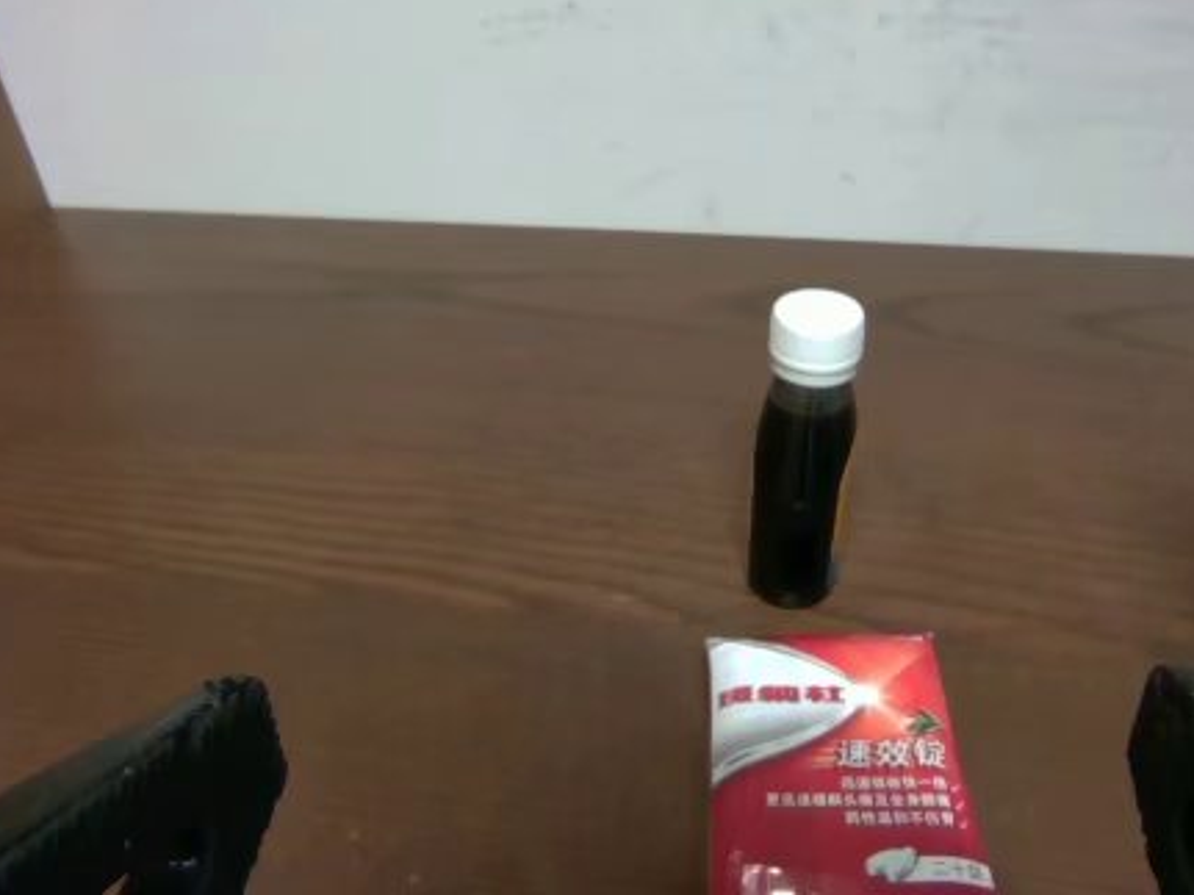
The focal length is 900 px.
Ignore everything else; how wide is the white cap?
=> approx. 2.8 cm
